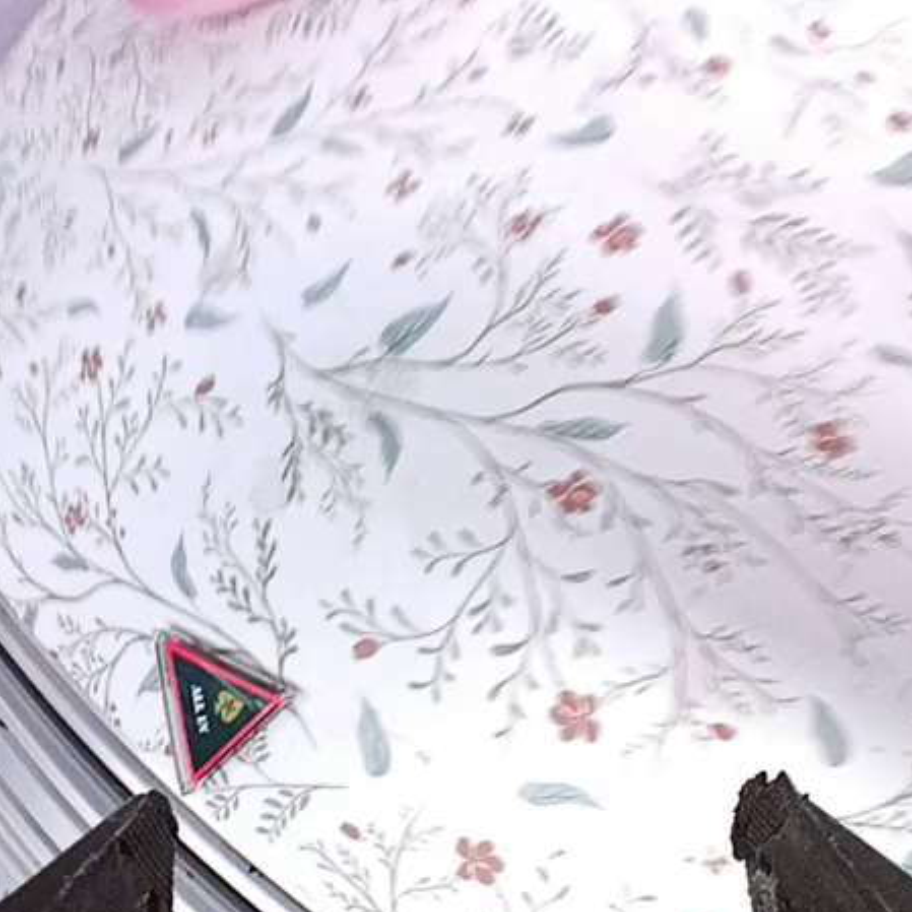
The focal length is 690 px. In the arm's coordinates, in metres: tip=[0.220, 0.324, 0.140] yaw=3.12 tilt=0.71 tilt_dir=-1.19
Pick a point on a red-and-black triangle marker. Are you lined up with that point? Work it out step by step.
Red-and-black triangle marker: at (218, 707)
Spot straight below the gripper: (586, 717)
Gap right in the picture ≈ -0.140 m
Gap up in the picture ≈ -0.001 m
Picture right, in the arm's axes = (cos(yaw), sin(yaw)) = (cos(3.12), sin(3.12)) = (-1.000, 0.022)
Picture up, in the arm's axes = (-sin(yaw), cos(yaw)) = (-0.022, -1.000)
Move = gap right · picture right + gap up · picture up = -0.140 · (-1.000, 0.022) + (-0.001) · (-0.022, -1.000) = (0.140, -0.002) m
Target = tip + move = (0.220, 0.324) + (0.140, -0.002) = (0.360, 0.322) m
Distance to move = √(0.140² + (-0.002)²) = 0.140 m
Lined up (within 0.02 m)? 0.140 ≥ 0.02, so no
